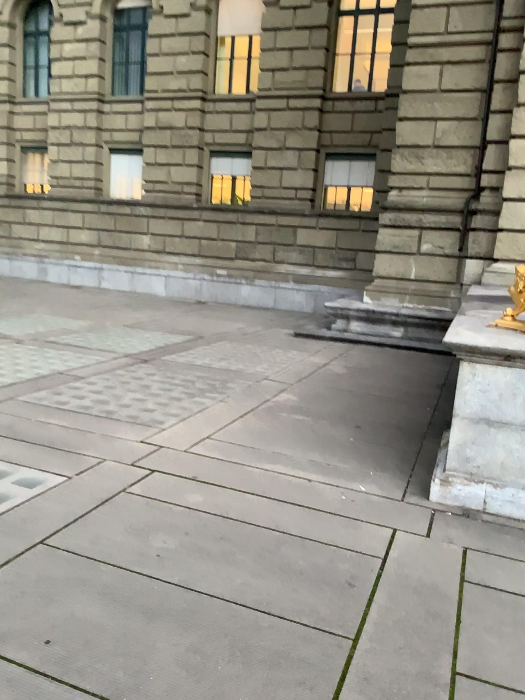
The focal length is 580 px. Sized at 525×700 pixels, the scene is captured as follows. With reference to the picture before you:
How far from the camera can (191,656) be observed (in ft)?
7.51

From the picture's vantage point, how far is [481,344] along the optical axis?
383 centimetres

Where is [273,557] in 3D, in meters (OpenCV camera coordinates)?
(0.06, 1.15, 3.09)

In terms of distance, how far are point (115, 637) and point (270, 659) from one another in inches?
25.3

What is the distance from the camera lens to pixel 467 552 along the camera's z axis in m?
3.32

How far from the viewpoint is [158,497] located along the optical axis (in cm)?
369

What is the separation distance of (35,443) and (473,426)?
3.20 m

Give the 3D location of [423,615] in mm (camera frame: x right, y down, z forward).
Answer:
(748, 1257, 2674)

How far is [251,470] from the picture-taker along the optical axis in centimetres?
430

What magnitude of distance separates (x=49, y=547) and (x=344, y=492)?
196 centimetres

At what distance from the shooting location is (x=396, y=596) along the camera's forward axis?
281 cm

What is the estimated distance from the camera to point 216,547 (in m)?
3.15

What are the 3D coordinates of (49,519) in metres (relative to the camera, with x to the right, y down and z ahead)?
(-1.20, 1.00, 3.28)

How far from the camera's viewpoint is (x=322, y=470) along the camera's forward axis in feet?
14.5

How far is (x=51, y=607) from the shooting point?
2523 millimetres

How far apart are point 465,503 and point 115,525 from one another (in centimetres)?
227
